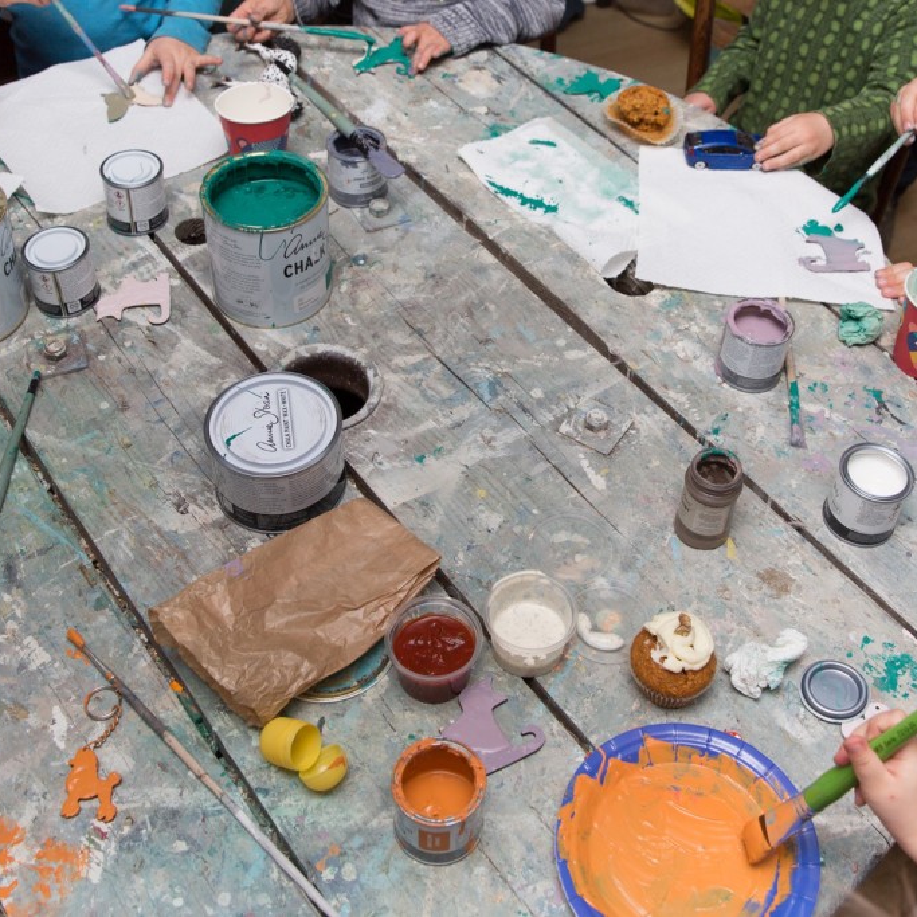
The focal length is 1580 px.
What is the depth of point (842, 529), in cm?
96.7
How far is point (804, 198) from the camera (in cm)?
118.6
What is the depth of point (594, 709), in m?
0.909
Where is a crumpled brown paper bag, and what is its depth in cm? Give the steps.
Pixel: (297, 608)
Opposite edges: (189, 663), (420, 541)
Size in pixels = sqrt((420 - 189)**2 + (663 - 541)**2) = 261 px
Actual size ~ 15.5 cm
Distance from the camera = focal length * actual size / size in pixels = 1580 * 15.5 / 261 = 93.8 cm
